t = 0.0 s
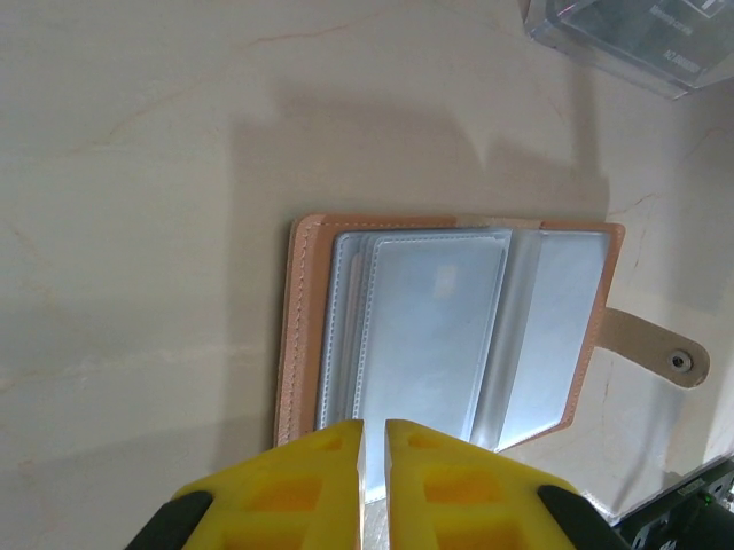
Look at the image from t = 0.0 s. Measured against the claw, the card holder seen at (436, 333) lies right.
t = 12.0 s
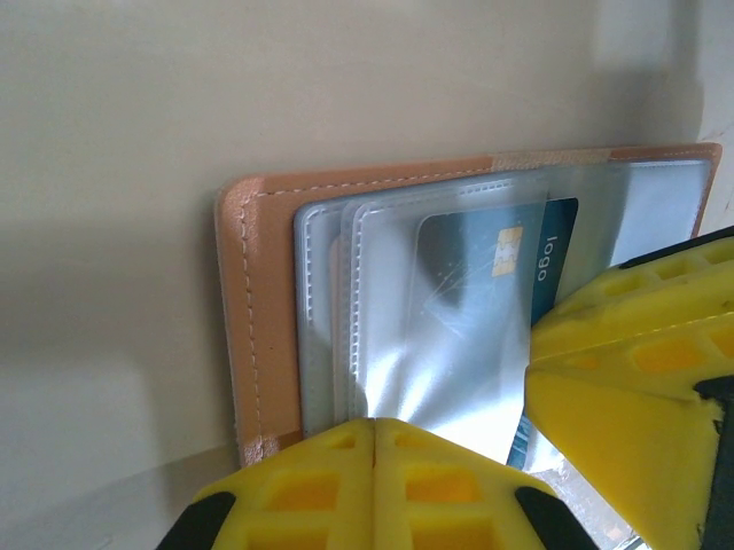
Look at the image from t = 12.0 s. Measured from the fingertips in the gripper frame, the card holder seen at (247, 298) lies 22 millimeters to the left, 35 millimeters up and 2 millimeters back.
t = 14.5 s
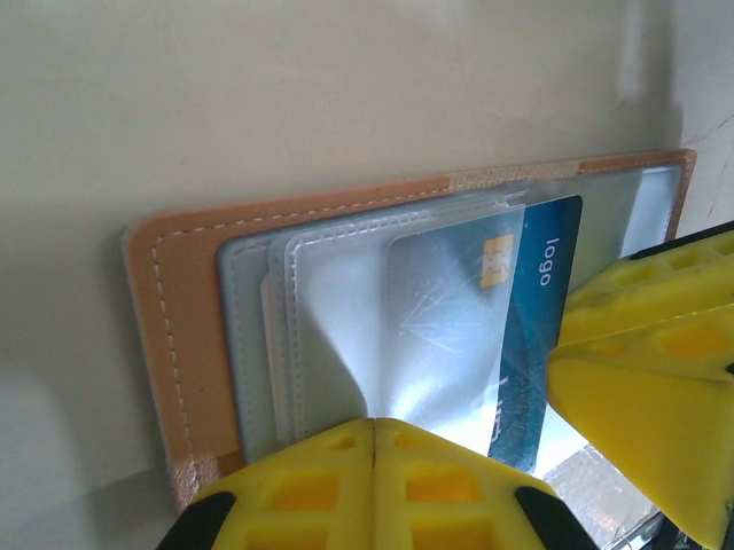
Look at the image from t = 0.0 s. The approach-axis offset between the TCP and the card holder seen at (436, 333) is 57 millimeters.
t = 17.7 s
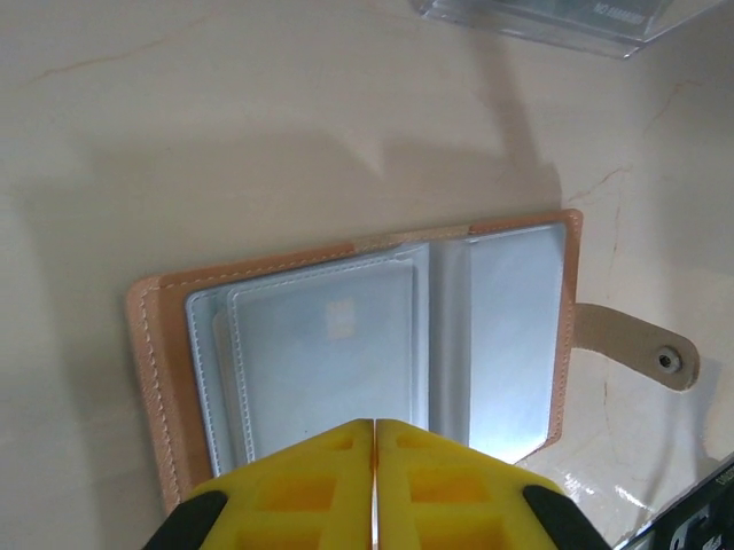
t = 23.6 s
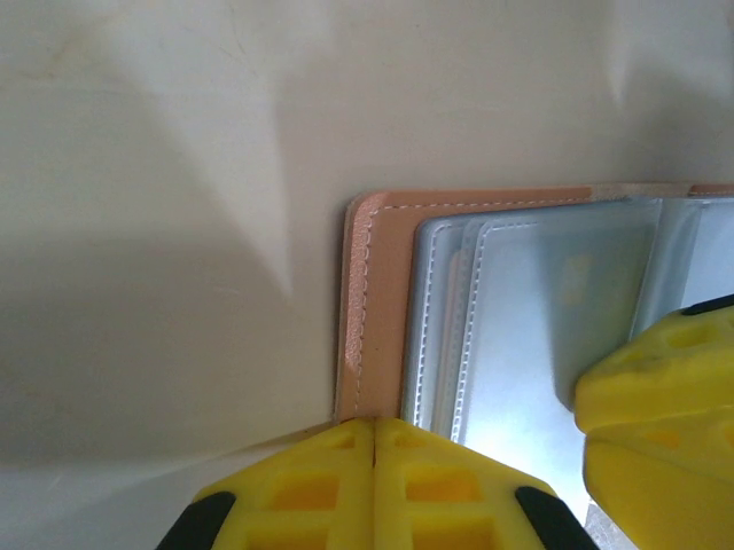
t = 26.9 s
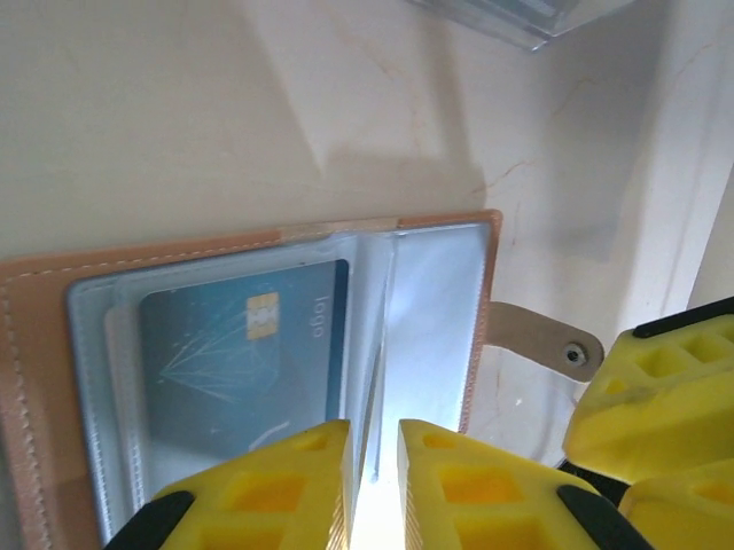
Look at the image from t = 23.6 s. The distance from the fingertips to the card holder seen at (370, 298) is 32 millimeters.
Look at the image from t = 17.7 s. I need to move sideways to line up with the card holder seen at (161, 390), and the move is 52 millimeters to the left.
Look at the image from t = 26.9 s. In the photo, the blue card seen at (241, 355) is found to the left of the gripper.
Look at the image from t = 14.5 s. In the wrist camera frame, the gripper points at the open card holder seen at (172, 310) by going up.
